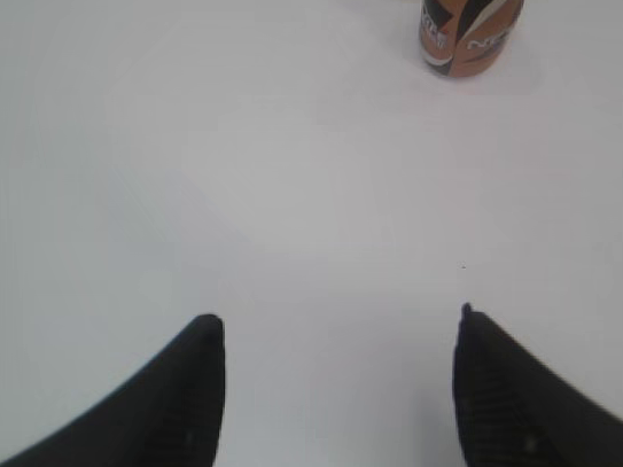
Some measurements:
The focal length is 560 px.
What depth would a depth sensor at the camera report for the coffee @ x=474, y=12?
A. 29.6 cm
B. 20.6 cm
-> A
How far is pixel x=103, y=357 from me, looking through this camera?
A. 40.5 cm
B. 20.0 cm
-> A
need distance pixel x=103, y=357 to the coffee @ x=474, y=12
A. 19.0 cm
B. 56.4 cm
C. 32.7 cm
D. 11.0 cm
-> C
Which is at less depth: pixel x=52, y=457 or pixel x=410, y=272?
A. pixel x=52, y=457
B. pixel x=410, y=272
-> A
